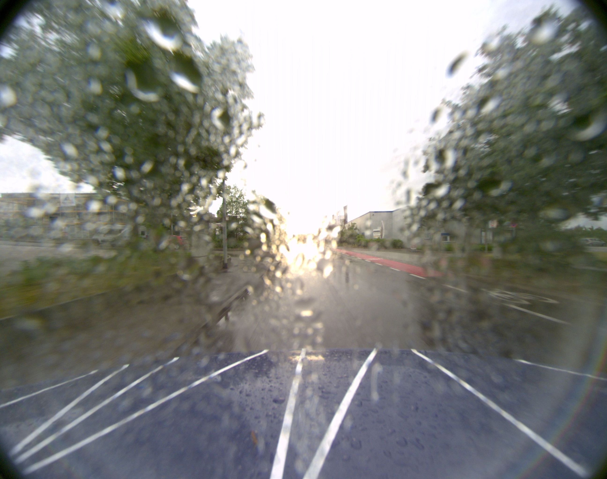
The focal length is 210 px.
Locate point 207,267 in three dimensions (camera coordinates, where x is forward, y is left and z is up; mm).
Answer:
(8963, 4084, -1069)

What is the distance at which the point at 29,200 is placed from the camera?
124 feet

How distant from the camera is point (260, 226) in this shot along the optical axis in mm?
33061

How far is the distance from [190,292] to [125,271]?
173 cm

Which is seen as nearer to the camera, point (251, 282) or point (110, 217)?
point (251, 282)

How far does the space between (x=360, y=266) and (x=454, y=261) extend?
16.1ft

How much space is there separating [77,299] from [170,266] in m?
3.59

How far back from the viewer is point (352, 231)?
116 feet

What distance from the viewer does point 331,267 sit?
11212 mm

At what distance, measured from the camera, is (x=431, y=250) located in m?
23.6

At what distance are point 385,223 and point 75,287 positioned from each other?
36.2 metres

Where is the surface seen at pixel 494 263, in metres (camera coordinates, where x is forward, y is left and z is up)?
(9.36, -8.33, -0.94)

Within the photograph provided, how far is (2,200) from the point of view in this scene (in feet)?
113

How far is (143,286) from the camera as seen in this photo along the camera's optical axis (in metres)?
5.33

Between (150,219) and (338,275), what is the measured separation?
10055 millimetres

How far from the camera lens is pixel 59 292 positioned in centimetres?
419

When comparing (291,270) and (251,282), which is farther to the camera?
(291,270)

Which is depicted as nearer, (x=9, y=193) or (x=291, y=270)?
(x=291, y=270)

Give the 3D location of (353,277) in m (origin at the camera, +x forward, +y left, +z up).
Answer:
(8.47, -1.96, -1.43)

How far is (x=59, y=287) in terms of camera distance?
4414 millimetres

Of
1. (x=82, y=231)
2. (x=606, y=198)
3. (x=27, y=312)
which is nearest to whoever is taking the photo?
(x=27, y=312)

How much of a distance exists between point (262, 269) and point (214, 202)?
490 cm

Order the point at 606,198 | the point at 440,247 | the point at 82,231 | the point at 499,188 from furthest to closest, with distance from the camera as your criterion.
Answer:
the point at 82,231, the point at 440,247, the point at 606,198, the point at 499,188
